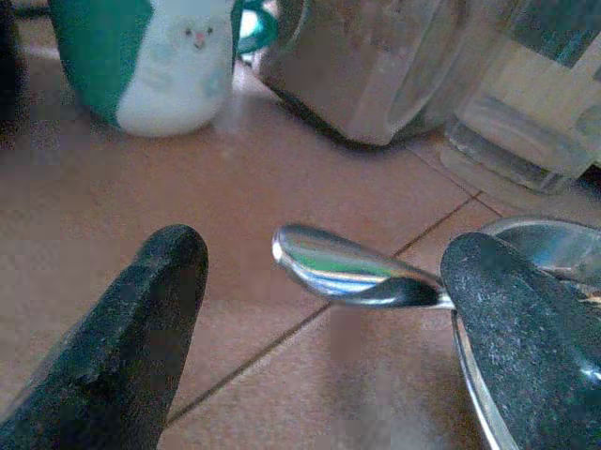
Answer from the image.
[request] Compared to pixel (10, 189), how much farther from the lens is pixel (571, 217) (millimeters)? Number only.
[reply] 87
[request] Compared to pixel (516, 268), how much farther from the lens is pixel (104, 235) (millimeters)? Number only.
[reply] 67
[request] Compared to pixel (120, 44), how much farther from the lens is pixel (283, 136) (millimeters)? Number only.
[reply] 74
